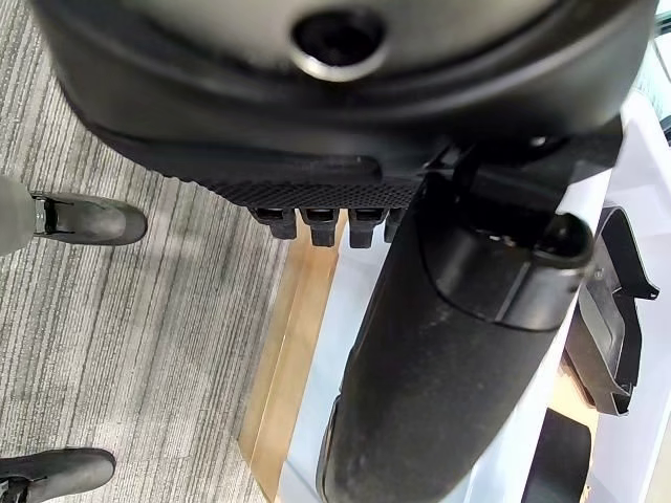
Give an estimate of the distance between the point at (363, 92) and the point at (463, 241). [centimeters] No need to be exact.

3 centimeters

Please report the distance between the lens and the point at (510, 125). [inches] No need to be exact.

2 inches

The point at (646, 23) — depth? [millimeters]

39 millimeters

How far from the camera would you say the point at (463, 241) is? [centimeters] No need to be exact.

6 centimeters

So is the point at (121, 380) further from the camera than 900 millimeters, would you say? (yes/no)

no

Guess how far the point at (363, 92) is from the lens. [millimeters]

47 millimeters

